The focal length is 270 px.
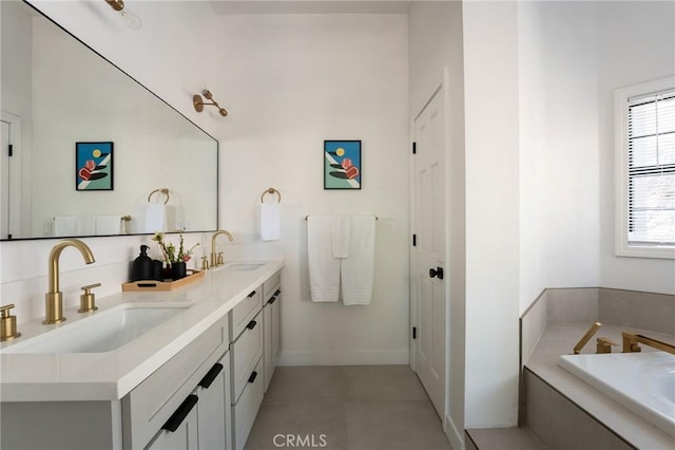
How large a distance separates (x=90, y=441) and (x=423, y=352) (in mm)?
1922

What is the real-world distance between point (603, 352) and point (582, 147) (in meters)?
1.24

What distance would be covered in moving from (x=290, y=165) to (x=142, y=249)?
4.28 ft

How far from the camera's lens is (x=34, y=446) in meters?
0.57

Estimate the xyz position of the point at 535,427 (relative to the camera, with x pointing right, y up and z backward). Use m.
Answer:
(0.91, -0.93, -1.23)

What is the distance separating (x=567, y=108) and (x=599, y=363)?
1.50m

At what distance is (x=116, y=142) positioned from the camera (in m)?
1.24

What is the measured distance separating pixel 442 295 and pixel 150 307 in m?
1.46

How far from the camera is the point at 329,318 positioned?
2.35m

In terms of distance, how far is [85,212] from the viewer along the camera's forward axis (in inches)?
43.2

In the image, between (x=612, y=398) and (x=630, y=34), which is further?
(x=630, y=34)

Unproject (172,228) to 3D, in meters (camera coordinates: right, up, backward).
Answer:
(-1.03, -0.02, -1.67)

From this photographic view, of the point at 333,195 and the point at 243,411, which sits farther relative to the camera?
the point at 333,195

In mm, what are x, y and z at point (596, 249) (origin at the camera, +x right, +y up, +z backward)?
(1691, -162, -1750)

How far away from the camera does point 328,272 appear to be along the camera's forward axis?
7.38 feet

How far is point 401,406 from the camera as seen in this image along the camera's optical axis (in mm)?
1782

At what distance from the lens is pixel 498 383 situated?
1.30 metres

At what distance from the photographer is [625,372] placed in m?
1.10

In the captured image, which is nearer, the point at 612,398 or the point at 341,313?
the point at 612,398

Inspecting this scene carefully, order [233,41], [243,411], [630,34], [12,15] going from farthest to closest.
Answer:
[233,41] → [630,34] → [243,411] → [12,15]

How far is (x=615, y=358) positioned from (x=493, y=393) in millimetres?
542

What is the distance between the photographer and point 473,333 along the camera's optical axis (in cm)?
129

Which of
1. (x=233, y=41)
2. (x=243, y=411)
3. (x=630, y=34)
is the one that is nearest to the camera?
(x=243, y=411)
